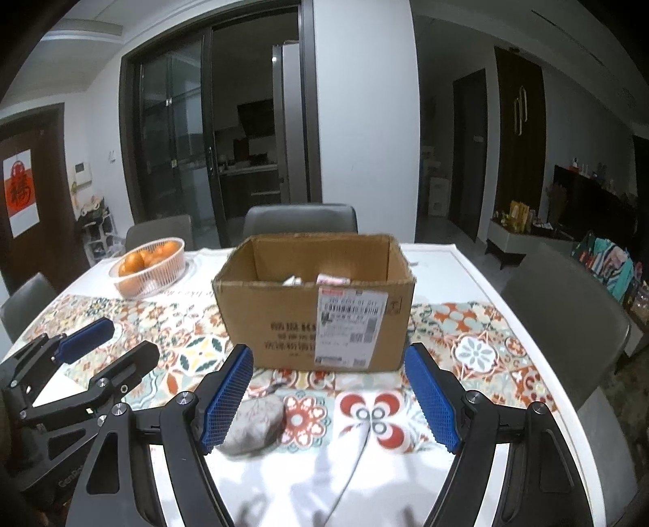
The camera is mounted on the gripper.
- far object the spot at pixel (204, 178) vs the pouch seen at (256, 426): spot at pixel (204, 178)
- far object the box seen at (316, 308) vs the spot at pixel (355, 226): spot at pixel (355, 226)
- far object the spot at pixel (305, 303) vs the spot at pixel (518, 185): spot at pixel (518, 185)
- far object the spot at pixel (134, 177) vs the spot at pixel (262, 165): spot at pixel (262, 165)
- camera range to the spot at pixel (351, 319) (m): 0.278
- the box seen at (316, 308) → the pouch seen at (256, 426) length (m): 0.149
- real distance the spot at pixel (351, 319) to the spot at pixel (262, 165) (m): 3.603
